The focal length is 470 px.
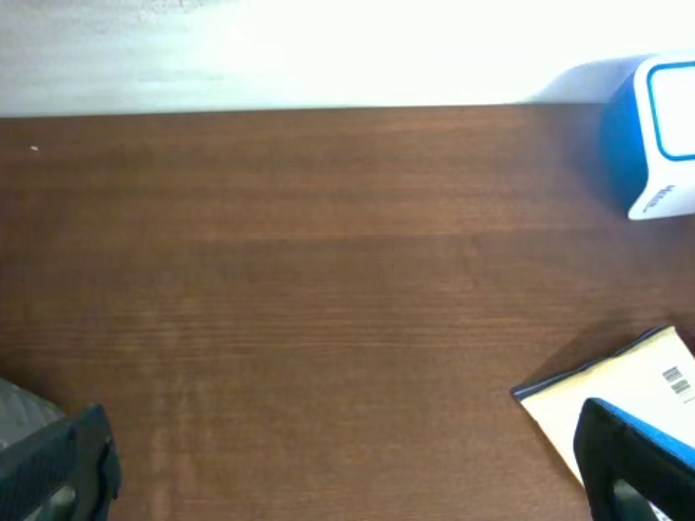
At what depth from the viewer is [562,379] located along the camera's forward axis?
0.375 meters

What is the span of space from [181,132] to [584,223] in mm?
405

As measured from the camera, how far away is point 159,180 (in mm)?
455

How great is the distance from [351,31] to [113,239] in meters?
0.283

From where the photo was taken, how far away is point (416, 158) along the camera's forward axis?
0.469m

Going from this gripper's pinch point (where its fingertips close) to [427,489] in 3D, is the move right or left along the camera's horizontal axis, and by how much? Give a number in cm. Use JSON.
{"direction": "right", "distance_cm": 6.1}

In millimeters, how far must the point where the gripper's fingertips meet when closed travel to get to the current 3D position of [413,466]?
292

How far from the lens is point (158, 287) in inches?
16.15

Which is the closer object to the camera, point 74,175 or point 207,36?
point 207,36

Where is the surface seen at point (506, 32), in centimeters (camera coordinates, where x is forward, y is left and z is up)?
(41.6, -14.1, 20.3)

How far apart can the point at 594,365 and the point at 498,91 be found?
0.284m

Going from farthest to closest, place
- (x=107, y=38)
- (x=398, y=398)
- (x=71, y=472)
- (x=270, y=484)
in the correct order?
(x=107, y=38)
(x=398, y=398)
(x=270, y=484)
(x=71, y=472)

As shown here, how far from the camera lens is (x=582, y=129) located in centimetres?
48.6

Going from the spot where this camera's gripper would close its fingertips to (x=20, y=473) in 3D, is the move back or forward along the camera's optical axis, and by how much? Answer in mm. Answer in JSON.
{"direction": "back", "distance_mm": 24}

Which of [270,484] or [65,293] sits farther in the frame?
[65,293]

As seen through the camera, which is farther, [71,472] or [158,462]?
[158,462]

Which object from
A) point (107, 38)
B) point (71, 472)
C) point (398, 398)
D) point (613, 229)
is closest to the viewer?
point (71, 472)

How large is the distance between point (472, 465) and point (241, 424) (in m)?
0.181

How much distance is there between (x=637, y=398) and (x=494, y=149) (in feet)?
0.852

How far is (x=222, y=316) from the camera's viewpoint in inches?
15.78

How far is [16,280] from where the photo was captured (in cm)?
41.1

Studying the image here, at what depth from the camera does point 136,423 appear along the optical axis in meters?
0.364

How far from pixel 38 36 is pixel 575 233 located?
1.670 feet

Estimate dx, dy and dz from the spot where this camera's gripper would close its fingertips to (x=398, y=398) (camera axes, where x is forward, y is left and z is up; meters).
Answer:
(0.280, -0.042, -0.077)

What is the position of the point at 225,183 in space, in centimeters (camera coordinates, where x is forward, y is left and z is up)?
(45.5, 11.8, 7.5)

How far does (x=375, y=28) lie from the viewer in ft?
1.331

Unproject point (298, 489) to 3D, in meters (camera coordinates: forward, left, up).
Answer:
(0.347, 0.036, -0.171)
